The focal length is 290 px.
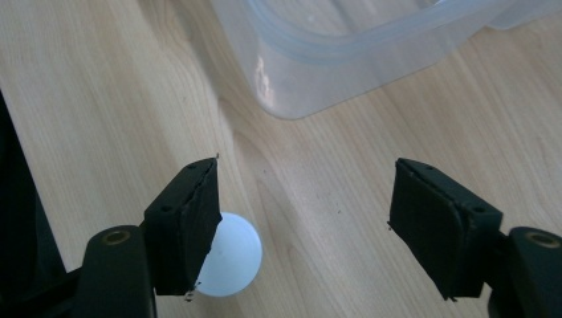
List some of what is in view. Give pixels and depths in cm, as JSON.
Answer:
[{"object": "white cap", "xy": [232, 255], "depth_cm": 14.0}]

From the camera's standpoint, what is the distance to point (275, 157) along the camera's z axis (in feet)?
0.691

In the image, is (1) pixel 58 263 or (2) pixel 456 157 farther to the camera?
(1) pixel 58 263

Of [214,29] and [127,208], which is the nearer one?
[127,208]

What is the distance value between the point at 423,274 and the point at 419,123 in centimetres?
11.4

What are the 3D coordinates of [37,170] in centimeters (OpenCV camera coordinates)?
(-16.2, 0.8, 19.1)

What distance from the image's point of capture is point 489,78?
0.809 feet

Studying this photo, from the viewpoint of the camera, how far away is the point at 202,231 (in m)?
0.082

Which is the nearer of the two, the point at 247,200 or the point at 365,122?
the point at 247,200

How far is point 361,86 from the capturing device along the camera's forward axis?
21.1 centimetres

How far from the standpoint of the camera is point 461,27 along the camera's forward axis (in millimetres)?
184

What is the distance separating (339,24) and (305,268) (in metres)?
0.195

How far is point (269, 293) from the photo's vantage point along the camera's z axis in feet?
0.623

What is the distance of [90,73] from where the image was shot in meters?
0.208

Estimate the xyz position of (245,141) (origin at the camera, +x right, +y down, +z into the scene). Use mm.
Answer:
(-25, -13, 211)

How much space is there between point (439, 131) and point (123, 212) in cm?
24.2

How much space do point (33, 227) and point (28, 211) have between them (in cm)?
1.4

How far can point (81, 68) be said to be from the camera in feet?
0.683
